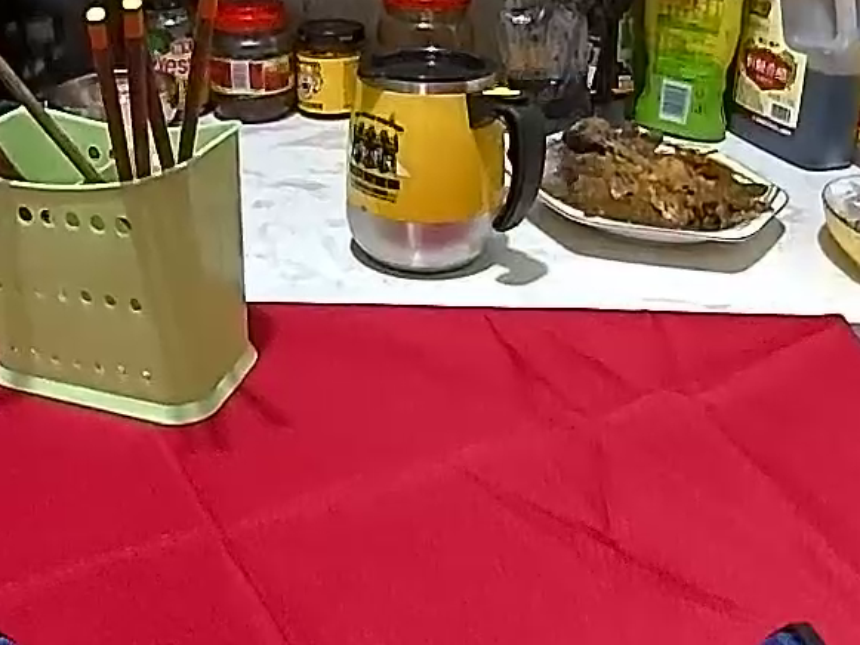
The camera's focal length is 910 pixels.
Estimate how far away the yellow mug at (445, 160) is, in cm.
56.8
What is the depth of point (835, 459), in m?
0.43
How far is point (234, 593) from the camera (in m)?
0.36
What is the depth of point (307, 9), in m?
0.86
